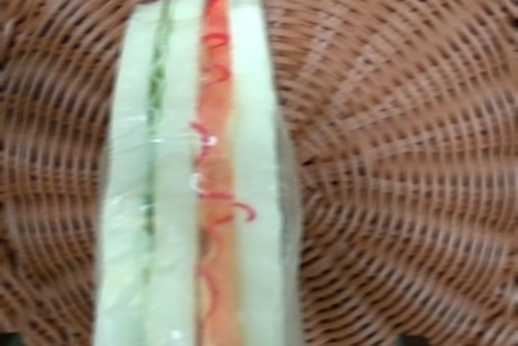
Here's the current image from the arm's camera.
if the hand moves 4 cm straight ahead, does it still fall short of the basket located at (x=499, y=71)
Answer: Yes
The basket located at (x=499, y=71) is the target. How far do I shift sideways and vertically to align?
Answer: Right: 10.2 cm, then up: 6.7 cm
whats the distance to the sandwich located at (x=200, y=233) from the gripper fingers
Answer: 2.9 cm
